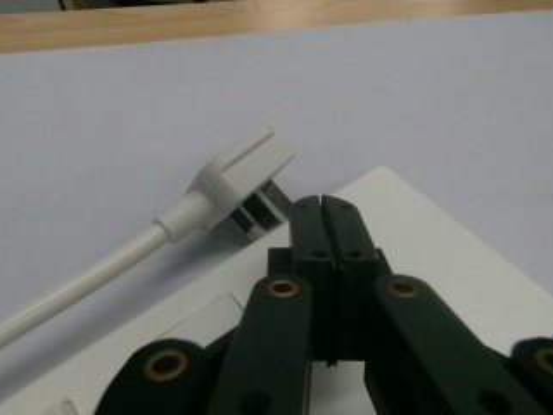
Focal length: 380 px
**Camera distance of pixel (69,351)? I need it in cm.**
Roughly 11.7 centimeters from the viewpoint.

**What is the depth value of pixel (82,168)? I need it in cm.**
Approximately 16.4 centimeters.

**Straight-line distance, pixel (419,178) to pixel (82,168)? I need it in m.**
Somewhere around 0.152 meters.

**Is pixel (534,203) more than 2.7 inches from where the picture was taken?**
Yes

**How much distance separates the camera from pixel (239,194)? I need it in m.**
The camera is 0.120 meters from pixel (239,194).

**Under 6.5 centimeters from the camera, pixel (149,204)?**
No

